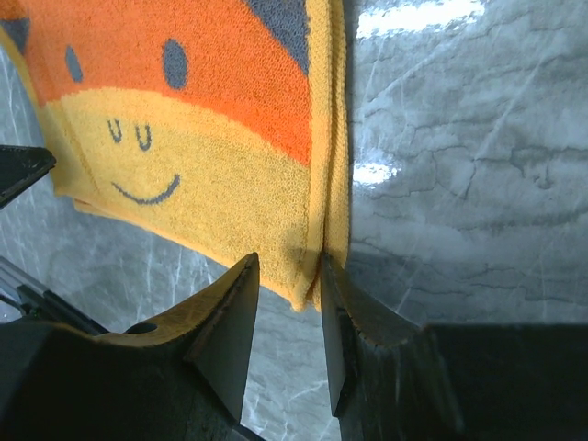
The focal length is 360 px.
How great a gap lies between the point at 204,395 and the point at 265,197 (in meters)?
0.091

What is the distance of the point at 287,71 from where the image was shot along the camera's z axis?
0.125m

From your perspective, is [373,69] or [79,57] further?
[79,57]

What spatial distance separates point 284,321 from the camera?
0.184 meters

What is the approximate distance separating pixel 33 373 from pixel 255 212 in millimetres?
127

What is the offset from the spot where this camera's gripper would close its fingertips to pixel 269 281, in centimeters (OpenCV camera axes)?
(-0.9, 1.1, 1.9)

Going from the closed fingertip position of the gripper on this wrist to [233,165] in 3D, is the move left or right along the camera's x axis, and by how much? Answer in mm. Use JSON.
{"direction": "left", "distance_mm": 24}

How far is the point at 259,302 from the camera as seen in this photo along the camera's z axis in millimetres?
191

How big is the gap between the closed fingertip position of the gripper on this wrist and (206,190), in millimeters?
57

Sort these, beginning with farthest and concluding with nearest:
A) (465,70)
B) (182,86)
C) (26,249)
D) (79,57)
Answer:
(26,249), (79,57), (182,86), (465,70)

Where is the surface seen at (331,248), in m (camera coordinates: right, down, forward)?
(0.012, 0.012, 0.144)

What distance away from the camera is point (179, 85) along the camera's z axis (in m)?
0.161

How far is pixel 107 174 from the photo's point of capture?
23.0 cm

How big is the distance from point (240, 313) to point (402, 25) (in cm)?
9.9

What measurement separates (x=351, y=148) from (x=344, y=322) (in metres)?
0.068

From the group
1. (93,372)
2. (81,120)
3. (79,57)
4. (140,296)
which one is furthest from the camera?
(140,296)

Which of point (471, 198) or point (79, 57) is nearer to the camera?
point (471, 198)

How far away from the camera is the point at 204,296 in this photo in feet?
0.322

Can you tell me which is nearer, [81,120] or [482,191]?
[482,191]

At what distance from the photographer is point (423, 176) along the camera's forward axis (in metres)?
0.116

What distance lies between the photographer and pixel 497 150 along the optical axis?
0.331 feet

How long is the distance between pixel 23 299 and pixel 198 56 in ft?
1.714

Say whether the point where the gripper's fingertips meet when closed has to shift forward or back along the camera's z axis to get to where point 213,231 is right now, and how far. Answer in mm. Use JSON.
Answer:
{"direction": "forward", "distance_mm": 33}

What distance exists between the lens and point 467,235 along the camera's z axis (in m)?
0.114

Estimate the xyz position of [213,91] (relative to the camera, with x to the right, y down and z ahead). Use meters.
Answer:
(-0.036, -0.053, 0.149)

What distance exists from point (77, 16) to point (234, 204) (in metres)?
0.135

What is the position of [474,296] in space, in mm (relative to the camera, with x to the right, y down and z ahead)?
(58, 26, 119)
